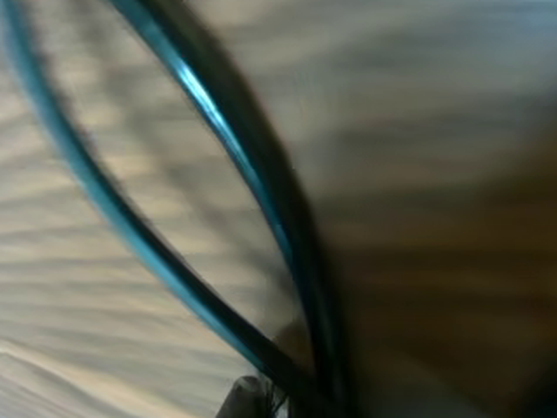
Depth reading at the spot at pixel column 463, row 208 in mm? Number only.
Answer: 60
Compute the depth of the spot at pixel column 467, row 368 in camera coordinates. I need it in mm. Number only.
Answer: 71
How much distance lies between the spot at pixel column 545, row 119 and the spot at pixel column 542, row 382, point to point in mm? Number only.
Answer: 33
